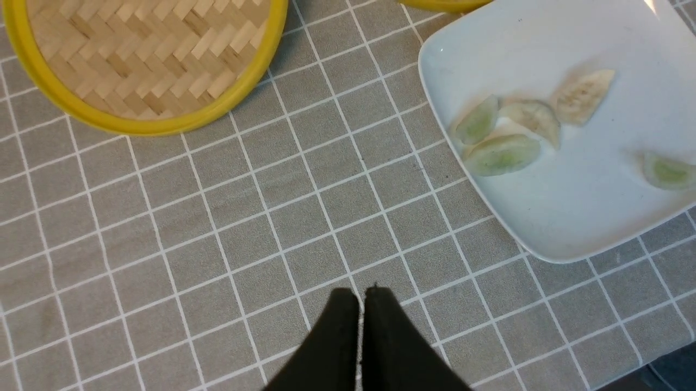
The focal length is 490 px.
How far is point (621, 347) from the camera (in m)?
0.394
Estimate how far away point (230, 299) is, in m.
0.413
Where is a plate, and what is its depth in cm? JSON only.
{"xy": [576, 204], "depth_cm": 41.4}
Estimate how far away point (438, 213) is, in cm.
42.3
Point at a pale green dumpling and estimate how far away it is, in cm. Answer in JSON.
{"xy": [474, 128], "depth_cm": 41.7}
